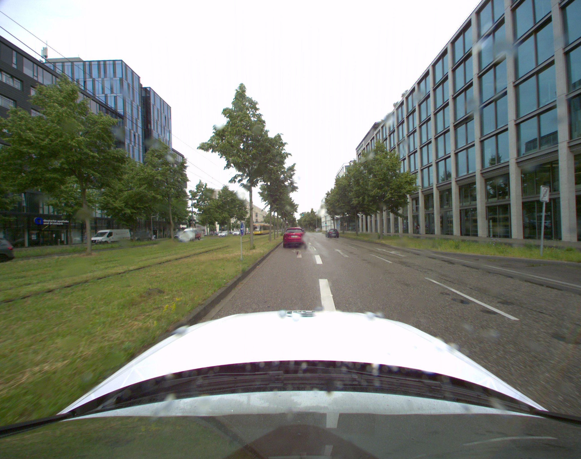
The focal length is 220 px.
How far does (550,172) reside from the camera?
18751 millimetres

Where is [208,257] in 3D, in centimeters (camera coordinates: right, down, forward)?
(-468, 156, 1182)

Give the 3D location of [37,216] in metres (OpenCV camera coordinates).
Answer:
(-38.30, -1.78, 32.39)

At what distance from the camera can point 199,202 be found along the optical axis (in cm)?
3438

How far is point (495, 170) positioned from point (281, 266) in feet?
84.5

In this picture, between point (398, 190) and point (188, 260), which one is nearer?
point (188, 260)

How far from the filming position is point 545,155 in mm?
17621

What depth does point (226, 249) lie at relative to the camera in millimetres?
16405

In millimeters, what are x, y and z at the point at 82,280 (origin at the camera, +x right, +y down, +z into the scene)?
(-6611, 1600, 6764)

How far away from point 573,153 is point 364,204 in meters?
19.1

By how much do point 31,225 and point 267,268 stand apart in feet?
146

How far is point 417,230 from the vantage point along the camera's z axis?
34.4 m

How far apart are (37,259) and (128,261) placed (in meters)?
6.65

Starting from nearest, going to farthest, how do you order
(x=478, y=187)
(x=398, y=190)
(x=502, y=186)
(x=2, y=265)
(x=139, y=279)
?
(x=139, y=279) < (x=2, y=265) < (x=398, y=190) < (x=478, y=187) < (x=502, y=186)

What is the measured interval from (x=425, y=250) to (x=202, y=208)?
96.2 feet

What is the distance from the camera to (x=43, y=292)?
18.3 ft

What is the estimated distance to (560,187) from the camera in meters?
16.5

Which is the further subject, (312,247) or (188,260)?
(312,247)

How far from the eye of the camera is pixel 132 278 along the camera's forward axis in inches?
274

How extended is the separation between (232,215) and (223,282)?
41.4 metres

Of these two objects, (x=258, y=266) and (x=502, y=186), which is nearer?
(x=258, y=266)

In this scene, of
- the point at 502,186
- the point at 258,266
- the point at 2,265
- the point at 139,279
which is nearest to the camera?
the point at 139,279

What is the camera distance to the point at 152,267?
911cm
